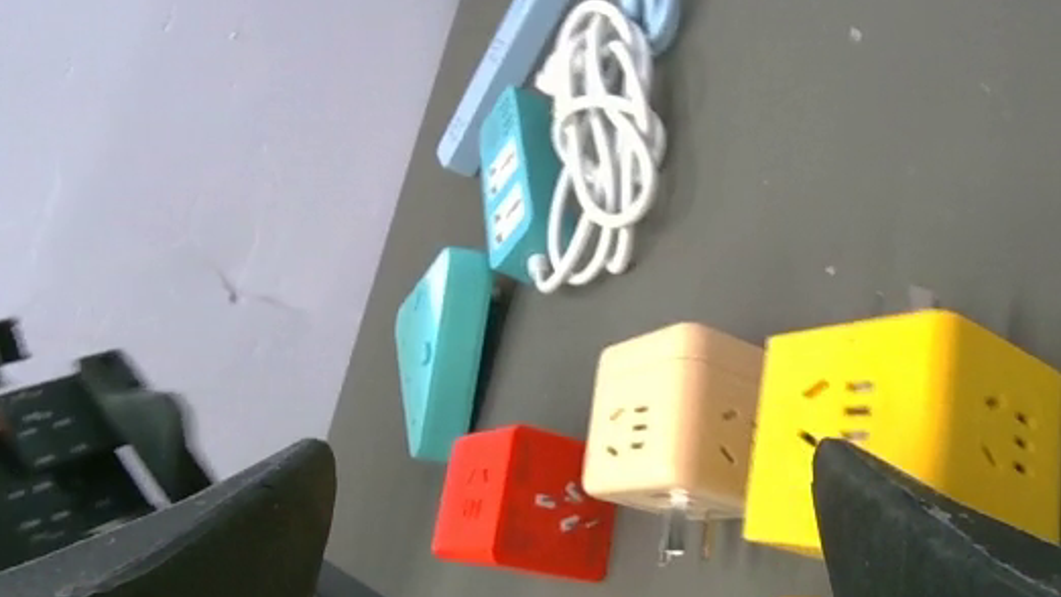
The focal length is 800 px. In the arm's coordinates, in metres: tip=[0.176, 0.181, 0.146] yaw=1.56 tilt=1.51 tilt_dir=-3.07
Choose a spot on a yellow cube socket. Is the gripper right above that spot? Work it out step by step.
Yellow cube socket: at (925, 388)
Going straight down, the gripper lands at: (980, 587)
Gap right in the picture ≈ 0.031 m (measured in the arm's xy plane; from this camera angle, the point appears left of the landing spot)
Gap up in the picture ≈ 0.027 m
Picture right, in the arm's axes = (cos(yaw), sin(yaw)) = (cos(1.56), sin(1.56)) = (0.011, 1.000)
Picture up, in the arm's axes = (-sin(yaw), cos(yaw)) = (-1.000, 0.011)
Move = gap right × picture right + gap up × picture up = 0.031 × (0.011, 1.000) + 0.027 × (-1.000, 0.011) = (-0.027, 0.031) m
New position = tip + move = (0.176, 0.181) + (-0.027, 0.031) = (0.149, 0.212) m
Distance to move = √((-0.027)² + 0.031²) = 0.041 m
Lined up (within 0.02 m)? 0.041 ≥ 0.02, so no
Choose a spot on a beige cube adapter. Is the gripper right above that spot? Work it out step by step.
Beige cube adapter: at (677, 388)
Going straight down, the gripper lands at: (980, 587)
Gap right in the picture ≈ -0.054 m
Gap up in the picture ≈ 0.069 m
Picture right, in the arm's axes = (cos(yaw), sin(yaw)) = (cos(1.56), sin(1.56)) = (0.011, 1.000)
Picture up, in the arm's axes = (-sin(yaw), cos(yaw)) = (-1.000, 0.011)
Move = gap right × picture right + gap up × picture up = -0.054 × (0.011, 1.000) + 0.069 × (-1.000, 0.011) = (-0.070, -0.053) m
New position = tip + move = (0.176, 0.181) + (-0.070, -0.053) = (0.106, 0.128) m
Distance to move = √((-0.070)² + (-0.053)²) = 0.088 m
Lined up (within 0.02 m)? 0.088 ≥ 0.02, so no
